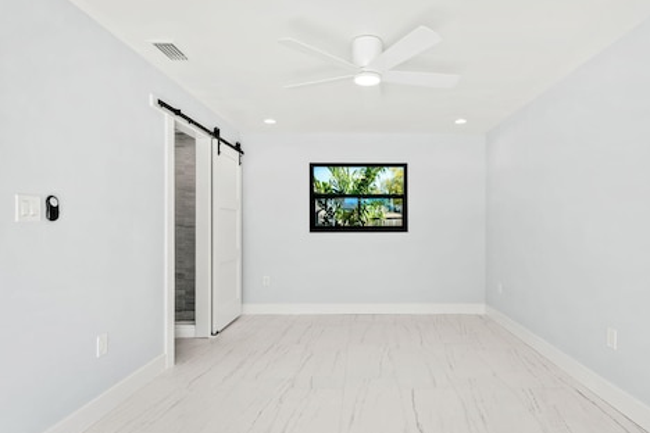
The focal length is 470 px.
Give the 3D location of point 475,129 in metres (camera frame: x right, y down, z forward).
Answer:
(1.76, -1.01, 5.38)

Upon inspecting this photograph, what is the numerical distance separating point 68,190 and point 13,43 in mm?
705

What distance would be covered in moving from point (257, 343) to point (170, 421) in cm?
173

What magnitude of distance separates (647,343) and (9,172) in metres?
3.13

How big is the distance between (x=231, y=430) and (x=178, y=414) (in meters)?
0.42

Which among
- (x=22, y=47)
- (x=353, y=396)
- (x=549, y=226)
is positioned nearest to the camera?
(x=22, y=47)

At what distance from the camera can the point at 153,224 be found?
11.1ft

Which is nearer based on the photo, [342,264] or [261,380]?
[261,380]

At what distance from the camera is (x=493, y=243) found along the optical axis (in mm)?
5252

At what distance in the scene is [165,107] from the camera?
3.54 m

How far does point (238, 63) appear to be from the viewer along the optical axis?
334 cm

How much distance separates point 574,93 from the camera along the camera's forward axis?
3.24 m

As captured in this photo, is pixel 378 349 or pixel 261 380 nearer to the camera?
pixel 261 380

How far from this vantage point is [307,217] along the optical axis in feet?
18.9

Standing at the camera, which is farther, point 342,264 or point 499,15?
point 342,264

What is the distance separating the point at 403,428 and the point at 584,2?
238 cm

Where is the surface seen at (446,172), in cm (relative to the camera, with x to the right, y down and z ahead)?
(149, -53, 565)

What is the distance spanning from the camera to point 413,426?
97.5 inches

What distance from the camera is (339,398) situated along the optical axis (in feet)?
9.57

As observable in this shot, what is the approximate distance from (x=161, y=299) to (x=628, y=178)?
3.16 meters

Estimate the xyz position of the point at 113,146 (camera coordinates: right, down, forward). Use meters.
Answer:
(-1.23, -0.41, 2.90)

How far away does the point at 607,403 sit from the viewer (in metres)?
2.69

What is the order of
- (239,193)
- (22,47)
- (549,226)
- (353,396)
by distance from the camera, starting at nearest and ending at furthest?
(22,47)
(353,396)
(549,226)
(239,193)
